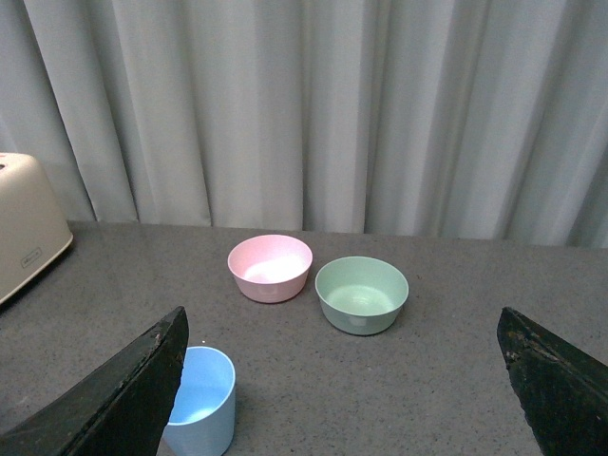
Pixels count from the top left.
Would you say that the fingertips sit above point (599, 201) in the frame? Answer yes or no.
No.

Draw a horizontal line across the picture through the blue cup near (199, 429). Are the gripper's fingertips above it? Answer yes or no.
Yes.

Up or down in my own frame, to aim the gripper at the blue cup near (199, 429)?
down

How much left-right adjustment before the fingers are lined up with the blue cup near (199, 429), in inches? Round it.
left 4

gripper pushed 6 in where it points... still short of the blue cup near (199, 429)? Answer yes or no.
No.

